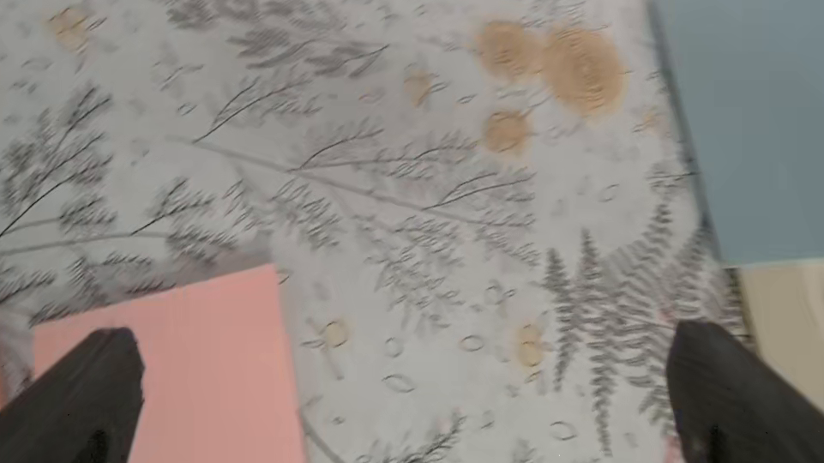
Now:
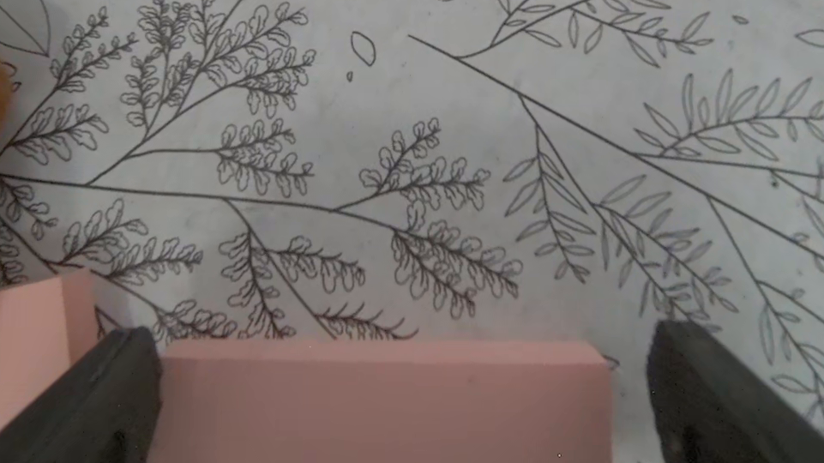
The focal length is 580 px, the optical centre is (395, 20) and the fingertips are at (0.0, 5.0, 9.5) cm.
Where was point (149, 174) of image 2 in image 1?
[18, 240]
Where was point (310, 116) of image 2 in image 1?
[112, 188]
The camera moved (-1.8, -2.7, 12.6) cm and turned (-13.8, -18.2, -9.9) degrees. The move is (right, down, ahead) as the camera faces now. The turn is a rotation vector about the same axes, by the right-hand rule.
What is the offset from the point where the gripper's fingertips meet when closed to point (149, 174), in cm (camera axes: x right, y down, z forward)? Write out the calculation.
Same point in image 1: (18, 240)
Lens distortion: small, but non-square pixels can throw off triangulation
Depth by eye ≈ 11.1 cm
Right of the camera = (x - centre x) × depth / focal length = (149 - 395) × 11.1 / 580 = -4.7 cm
Down from the camera = (y - centre y) × depth / focal length = (174 - 20) × 11.1 / 580 = 2.9 cm
From the fingertips = (right, down, depth) - fingertips = (-4.7, 2.9, 11.1) - (0.0, 5.0, 9.5) = (-4.7, -2.1, 1.6) cm
If I closed now, would that point be between the fingertips? no
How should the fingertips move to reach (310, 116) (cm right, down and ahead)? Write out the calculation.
Same point in image 1: (112, 188)
Lens distortion: small, but non-square pixels can throw off triangulation
Depth by eye ≈ 11.3 cm
Right of the camera ≈ -1.6 cm
Down from the camera ≈ 1.7 cm
From the fingertips = (right, down, depth) - fingertips = (-1.6, 1.7, 11.3) - (0.0, 5.0, 9.5) = (-1.6, -3.3, 1.8) cm
If I closed now, would that point be between the fingertips? no
